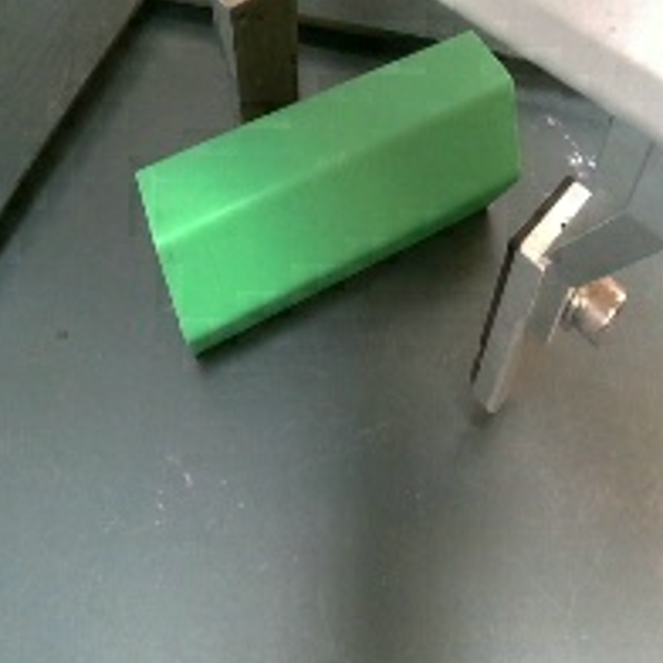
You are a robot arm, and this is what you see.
The scene depth at the spot at pixel x=218, y=407 is 14.4 cm.
The estimated distance from the spot at pixel x=410, y=231 to the spot at pixel x=8, y=573 is 12.1 cm.
From the lens, the spot at pixel x=410, y=231 is about 14.8 cm away.
Between the spot at pixel x=218, y=407 and the spot at pixel x=569, y=238, the distance is 9.2 cm.
Along the camera's viewing axis, the spot at pixel x=536, y=377 is 14.4 cm out.
From where the picture was taken, the spot at pixel x=569, y=238 is about 10.1 cm away.
The estimated depth of the spot at pixel x=465, y=390 from the camera is 14.3 cm.
The estimated depth of the spot at pixel x=509, y=542 from the camera is 12.5 cm.
